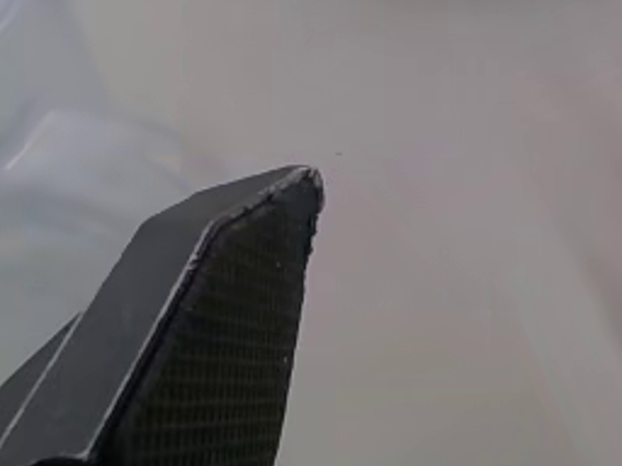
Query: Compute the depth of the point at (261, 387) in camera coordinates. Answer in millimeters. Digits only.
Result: 84
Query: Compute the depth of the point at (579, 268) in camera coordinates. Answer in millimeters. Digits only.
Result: 223
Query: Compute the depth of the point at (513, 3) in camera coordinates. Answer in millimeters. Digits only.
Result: 289
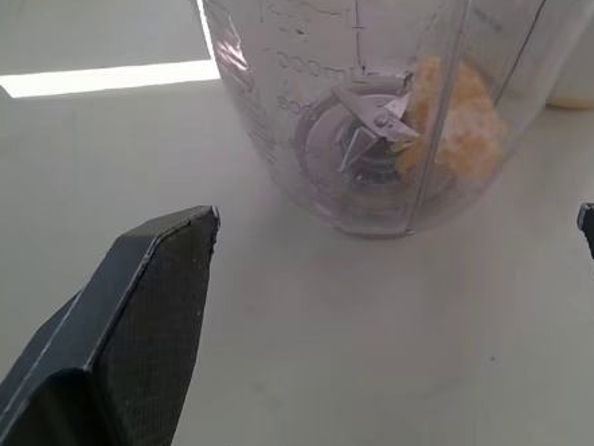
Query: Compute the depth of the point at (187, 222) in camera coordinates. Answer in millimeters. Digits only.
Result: 89
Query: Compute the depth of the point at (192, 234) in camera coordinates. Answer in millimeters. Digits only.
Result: 89
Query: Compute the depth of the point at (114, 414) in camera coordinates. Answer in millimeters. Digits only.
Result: 63
